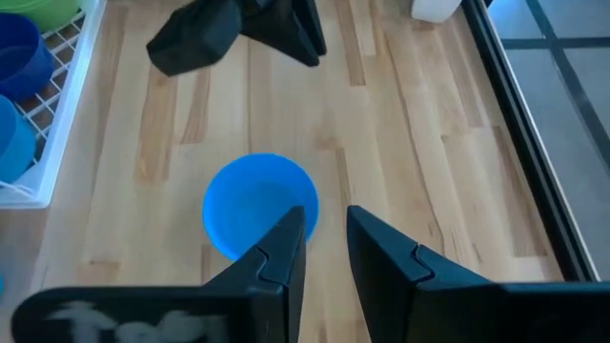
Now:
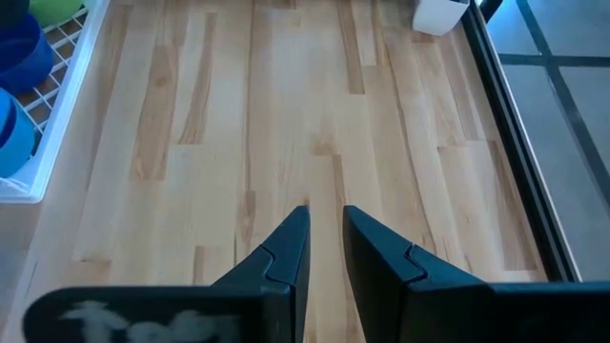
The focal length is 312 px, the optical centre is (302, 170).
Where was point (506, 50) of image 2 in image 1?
[508, 34]
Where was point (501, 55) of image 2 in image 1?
[504, 40]
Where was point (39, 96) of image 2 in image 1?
[41, 102]
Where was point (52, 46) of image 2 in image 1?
[52, 51]
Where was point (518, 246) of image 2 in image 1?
[527, 233]
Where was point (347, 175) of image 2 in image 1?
[351, 168]
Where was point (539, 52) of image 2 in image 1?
[543, 36]
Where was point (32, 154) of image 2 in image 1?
[37, 160]
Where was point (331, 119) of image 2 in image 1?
[332, 112]
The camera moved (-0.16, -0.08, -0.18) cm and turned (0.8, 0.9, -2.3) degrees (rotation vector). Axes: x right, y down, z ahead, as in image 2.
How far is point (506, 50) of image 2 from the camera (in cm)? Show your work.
In image 1: (508, 34)
Lens distortion: small
Without the rotation = (508, 34) rotated by (-0.8, -0.9, 2.3) degrees = (505, 49)
Shift in x = 505 - 506 = -1 px, too small to triangulate
Depth by eye ~ 171.9 cm
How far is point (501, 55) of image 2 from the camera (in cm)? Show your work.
In image 1: (504, 40)
Lens distortion: small
Without the rotation = (504, 40) rotated by (-0.8, -0.9, 2.3) degrees = (501, 54)
Shift in y = 54 - 55 = -1 px, too small to triangulate
Depth by eye ~ 169.6 cm
